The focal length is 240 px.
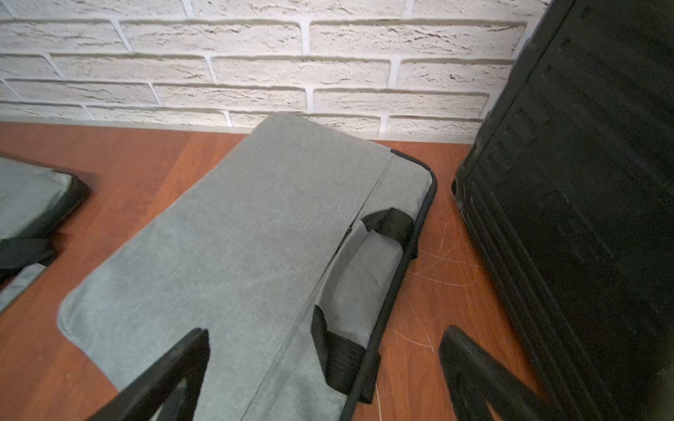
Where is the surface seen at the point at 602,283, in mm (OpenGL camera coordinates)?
(179, -46, -155)

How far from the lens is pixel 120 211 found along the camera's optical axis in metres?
0.351

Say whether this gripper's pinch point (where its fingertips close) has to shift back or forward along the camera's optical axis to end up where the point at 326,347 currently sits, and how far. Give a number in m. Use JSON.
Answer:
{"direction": "forward", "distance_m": 0.108}

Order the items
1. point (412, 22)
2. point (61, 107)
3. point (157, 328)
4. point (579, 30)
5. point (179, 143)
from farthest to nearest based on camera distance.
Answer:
point (61, 107)
point (179, 143)
point (412, 22)
point (157, 328)
point (579, 30)

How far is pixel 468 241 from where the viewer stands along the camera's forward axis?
302 millimetres

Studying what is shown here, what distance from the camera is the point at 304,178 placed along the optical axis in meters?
0.325

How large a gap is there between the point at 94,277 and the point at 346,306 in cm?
27.2

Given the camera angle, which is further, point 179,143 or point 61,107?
point 61,107

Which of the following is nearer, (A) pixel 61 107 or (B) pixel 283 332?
(B) pixel 283 332

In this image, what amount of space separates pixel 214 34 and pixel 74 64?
0.288 meters

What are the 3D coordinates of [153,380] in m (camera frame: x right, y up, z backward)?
(-0.051, -0.046, -0.068)

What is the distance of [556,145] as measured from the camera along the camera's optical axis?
7.01 inches

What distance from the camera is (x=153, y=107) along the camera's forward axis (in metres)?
0.470

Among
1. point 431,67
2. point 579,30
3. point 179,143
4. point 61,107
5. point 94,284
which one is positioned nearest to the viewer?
point 579,30

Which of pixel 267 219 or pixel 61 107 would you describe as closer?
pixel 267 219

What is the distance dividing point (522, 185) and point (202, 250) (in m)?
0.327

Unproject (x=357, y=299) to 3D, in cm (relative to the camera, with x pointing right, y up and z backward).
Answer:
(2.7, -8.4, -23.6)

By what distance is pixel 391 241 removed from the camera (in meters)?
0.271

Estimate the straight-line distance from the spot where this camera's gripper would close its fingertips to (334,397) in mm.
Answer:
139

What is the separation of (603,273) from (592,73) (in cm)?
12.1

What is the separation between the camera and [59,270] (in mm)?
301

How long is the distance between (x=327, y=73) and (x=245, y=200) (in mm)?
240

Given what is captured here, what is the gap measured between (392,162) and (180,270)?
292 mm

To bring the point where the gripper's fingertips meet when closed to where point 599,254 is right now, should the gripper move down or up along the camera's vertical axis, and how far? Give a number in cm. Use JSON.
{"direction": "up", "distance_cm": 2.3}

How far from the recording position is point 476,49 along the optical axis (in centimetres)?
34.5

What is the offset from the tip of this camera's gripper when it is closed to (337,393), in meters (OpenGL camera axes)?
(0.005, -0.093, -0.102)

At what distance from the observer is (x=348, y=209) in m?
0.294
